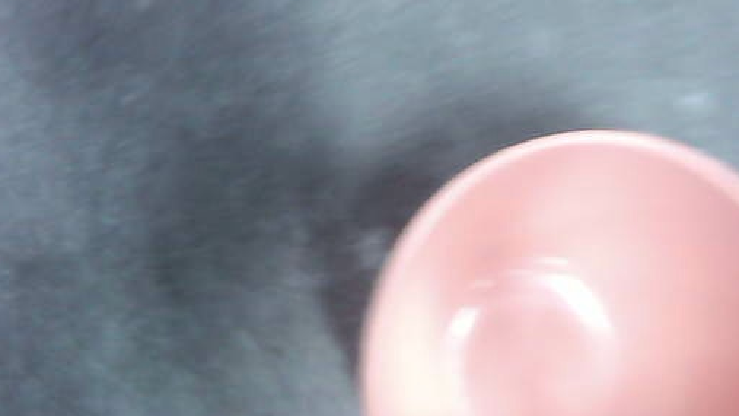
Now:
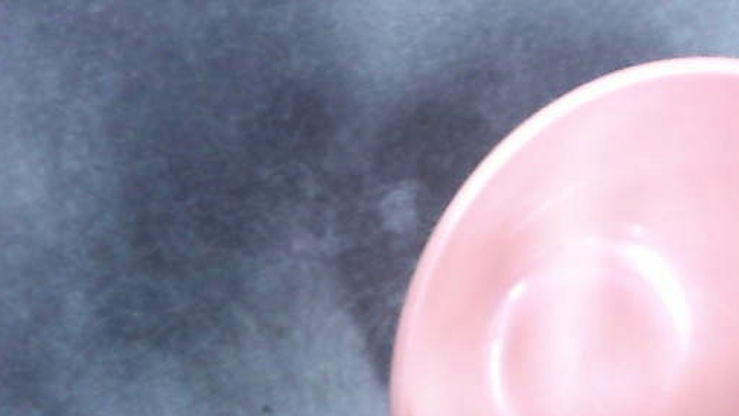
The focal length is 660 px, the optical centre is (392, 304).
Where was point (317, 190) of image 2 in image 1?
[306, 236]
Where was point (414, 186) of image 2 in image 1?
[386, 231]
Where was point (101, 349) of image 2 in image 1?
[131, 369]
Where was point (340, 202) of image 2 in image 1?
[325, 245]
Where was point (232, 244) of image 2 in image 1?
[238, 281]
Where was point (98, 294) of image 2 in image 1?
[130, 323]
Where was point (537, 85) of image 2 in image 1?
[480, 151]
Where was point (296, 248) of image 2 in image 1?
[290, 284]
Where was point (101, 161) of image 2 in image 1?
[132, 218]
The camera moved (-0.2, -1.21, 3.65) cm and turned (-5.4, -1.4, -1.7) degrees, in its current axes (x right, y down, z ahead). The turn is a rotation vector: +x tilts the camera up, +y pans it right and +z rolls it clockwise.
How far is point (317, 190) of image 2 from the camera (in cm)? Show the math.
Match in image 1: (306, 236)
Lens distortion: small
With the camera's turn undone = (306, 236) rotated by (5.4, 1.4, 1.7) degrees = (324, 170)
Disparity in y = 170 - 190 = -20 px
Pixels from centre = 170 - 304 = -134 px
Depth = (focal length * move down - pixels from centre * move ahead) / disparity = (660 * (-1.21) - (-134) * 3.65) / (-20) = (-798.6 - (-489.1)) / (-20) = -309.5 / (-20) = 15.5 cm
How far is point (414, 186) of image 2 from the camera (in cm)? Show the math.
Match in image 1: (386, 231)
Lens distortion: small
With the camera's turn undone = (386, 231) rotated by (5.4, 1.4, 1.7) degrees = (405, 167)
Disparity in y = 167 - 186 = -19 px
Pixels from centre = 167 - 304 = -137 px
Depth = (focal length * move down - pixels from centre * move ahead) / disparity = (660 * (-1.21) - (-137) * 3.65) / (-19) = (-798.6 - (-500.05)) / (-19) = -298.55 / (-19) = 15.7 cm
